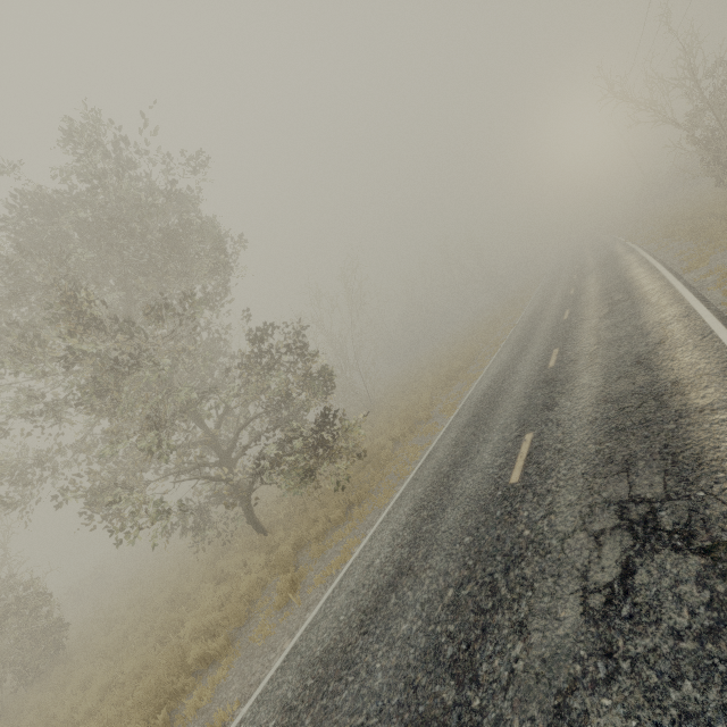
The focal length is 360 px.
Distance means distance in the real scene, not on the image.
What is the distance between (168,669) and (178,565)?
10778 millimetres

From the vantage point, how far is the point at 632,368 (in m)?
7.89

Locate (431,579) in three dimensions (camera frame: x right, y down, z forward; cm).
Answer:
(102, 327, 549)

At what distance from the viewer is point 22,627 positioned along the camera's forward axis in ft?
44.3

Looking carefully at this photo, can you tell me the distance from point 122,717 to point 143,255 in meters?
11.1

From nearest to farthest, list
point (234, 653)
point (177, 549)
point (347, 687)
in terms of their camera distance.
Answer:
point (347, 687), point (234, 653), point (177, 549)

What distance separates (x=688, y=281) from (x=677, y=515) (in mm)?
10880

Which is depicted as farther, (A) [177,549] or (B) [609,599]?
(A) [177,549]

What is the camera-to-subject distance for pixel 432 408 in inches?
657

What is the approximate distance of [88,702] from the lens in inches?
347

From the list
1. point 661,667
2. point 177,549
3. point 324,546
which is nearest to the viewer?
point 661,667

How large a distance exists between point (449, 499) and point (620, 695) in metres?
4.56

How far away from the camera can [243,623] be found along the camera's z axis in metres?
8.48

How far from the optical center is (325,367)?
44.2 feet

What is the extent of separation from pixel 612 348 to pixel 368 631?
29.1 ft

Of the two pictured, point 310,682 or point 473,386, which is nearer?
point 310,682

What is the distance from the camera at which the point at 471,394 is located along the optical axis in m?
14.1

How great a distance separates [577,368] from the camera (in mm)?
9680

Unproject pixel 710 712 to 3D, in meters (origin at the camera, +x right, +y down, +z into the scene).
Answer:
(2.41, 2.43, 2.53)

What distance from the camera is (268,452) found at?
39.3 ft

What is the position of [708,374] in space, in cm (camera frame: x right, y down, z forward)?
(585, 18, 616)

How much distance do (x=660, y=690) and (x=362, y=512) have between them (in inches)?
311

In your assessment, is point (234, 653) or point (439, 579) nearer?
point (439, 579)
